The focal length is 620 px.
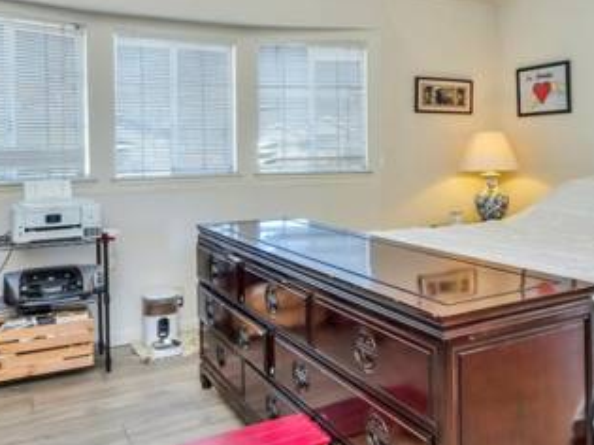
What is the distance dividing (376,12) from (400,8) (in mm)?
224

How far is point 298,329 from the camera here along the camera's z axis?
2.12m

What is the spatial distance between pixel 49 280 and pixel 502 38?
369cm

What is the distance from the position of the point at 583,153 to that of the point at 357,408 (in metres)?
3.13

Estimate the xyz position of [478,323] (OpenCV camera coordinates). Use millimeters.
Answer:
(423, 226, 1409)

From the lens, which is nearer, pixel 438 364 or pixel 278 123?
pixel 438 364

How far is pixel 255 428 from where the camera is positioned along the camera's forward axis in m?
1.97

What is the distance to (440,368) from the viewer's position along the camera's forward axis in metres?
1.41

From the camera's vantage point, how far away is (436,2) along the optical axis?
4.61 meters

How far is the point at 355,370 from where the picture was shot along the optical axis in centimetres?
179

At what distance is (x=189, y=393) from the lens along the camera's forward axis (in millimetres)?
3191

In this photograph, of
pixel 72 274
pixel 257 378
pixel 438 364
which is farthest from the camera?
pixel 72 274

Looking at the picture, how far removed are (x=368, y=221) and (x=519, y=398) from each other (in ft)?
10.3

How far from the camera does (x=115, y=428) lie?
2.84 metres

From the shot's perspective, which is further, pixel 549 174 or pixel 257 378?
pixel 549 174

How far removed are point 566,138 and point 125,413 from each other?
3.31m

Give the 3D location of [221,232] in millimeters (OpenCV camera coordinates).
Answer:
(-323, 32, 2888)

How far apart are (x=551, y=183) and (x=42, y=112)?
136 inches

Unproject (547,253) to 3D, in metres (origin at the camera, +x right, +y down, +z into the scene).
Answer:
(1.14, 0.13, 2.70)

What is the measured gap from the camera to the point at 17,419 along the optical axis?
2987mm

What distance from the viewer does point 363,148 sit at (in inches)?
181

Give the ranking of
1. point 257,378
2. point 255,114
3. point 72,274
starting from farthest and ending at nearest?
1. point 255,114
2. point 72,274
3. point 257,378

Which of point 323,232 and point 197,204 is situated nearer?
point 323,232
